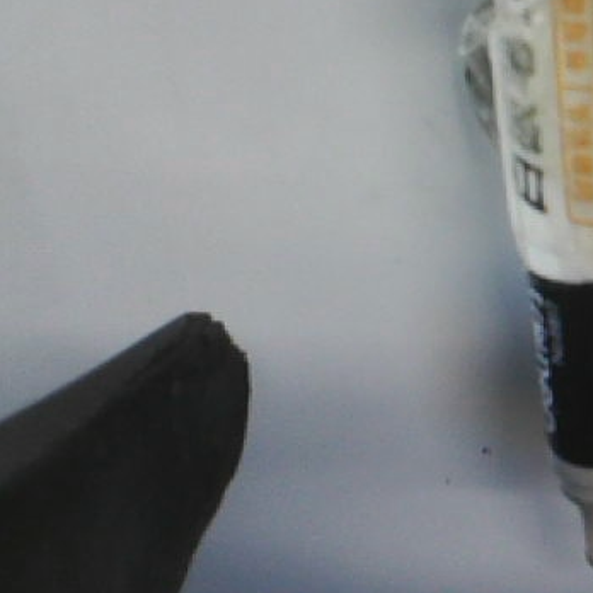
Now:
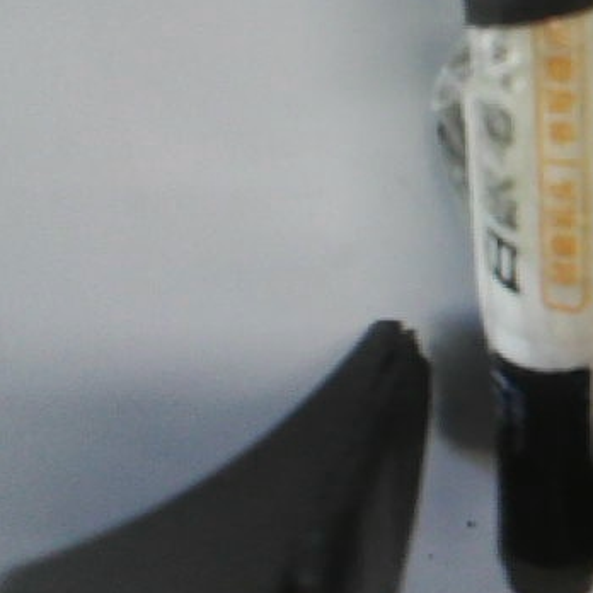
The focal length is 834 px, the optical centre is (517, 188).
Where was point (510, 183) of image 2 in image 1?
moved
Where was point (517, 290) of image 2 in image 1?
moved
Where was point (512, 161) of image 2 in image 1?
moved
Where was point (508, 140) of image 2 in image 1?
moved
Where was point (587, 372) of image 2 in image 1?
moved
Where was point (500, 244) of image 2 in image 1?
moved
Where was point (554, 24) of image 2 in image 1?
moved
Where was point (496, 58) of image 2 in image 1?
moved
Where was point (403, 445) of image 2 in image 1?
on the gripper
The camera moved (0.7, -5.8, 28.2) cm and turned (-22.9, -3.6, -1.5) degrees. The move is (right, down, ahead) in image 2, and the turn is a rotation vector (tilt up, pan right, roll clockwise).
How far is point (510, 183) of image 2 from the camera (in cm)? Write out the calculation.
Same point in image 1: it moved, so can't triangulate
Depth by eye ≈ 9.1 cm
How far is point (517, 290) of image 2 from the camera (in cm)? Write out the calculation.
Same point in image 1: it moved, so can't triangulate
Depth by eye ≈ 9.6 cm
